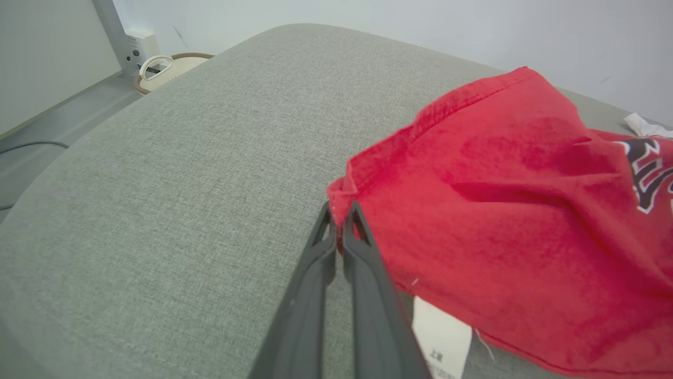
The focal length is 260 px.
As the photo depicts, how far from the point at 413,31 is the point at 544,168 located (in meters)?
0.46

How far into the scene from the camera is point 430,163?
0.17m

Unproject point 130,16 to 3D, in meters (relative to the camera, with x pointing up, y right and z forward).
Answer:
(0.460, -0.580, 0.683)

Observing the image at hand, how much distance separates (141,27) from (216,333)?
913 mm

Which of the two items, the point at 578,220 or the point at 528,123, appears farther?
the point at 528,123

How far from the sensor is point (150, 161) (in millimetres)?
169

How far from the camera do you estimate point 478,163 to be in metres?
0.17

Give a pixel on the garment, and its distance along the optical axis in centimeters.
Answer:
(499, 210), 14.1 centimeters

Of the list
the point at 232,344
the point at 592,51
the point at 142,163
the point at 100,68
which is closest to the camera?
the point at 232,344

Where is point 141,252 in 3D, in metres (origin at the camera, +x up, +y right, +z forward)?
(-0.038, -0.104, 0.132)

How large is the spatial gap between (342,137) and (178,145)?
0.12 m

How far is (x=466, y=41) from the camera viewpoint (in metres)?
0.50

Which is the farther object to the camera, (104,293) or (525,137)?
(525,137)

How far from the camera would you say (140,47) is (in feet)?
2.24

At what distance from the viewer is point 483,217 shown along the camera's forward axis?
0.455 ft

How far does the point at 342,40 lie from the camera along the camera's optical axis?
349 mm

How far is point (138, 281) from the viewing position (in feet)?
0.41

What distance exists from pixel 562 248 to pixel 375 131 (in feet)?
0.44
